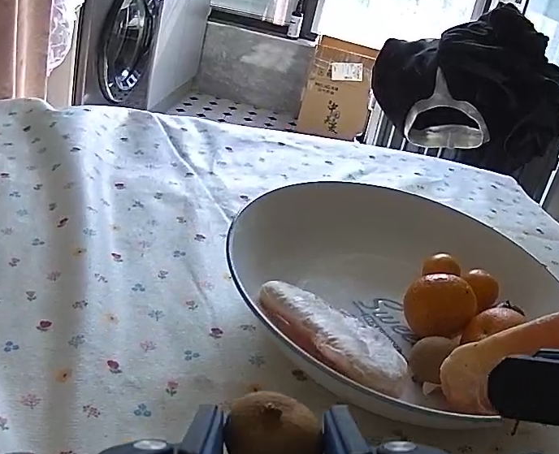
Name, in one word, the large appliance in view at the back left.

Washer

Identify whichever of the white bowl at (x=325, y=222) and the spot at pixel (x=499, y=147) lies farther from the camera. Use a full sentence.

Between the white bowl at (x=325, y=222) and the spot at pixel (x=499, y=147), the more distant from the lens is the spot at pixel (x=499, y=147).

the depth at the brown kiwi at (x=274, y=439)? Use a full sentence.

Seen from the camera, the brown kiwi at (x=274, y=439) lies at a depth of 13 cm.

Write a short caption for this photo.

A gripper holds a round brown fruit near a bowl of food on a table with a floral cloth.

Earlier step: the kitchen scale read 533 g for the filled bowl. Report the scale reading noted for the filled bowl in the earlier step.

The scale read 533 g for the filled bowl.

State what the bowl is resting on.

The bowl is resting on a table covered with a floral tablecloth.

